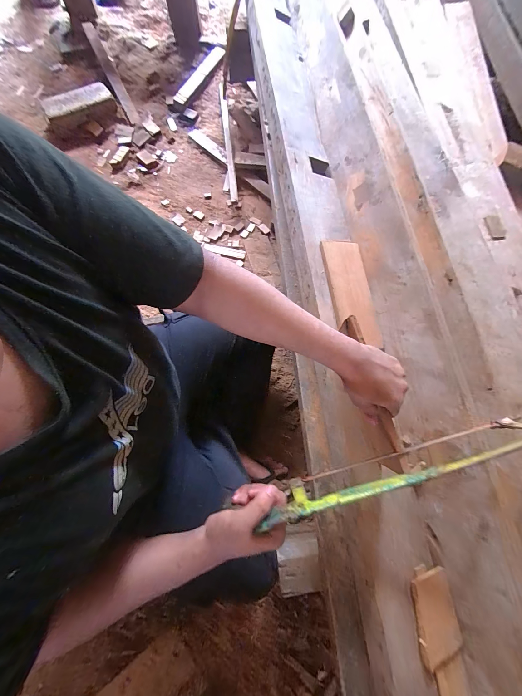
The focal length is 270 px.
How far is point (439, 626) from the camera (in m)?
0.432
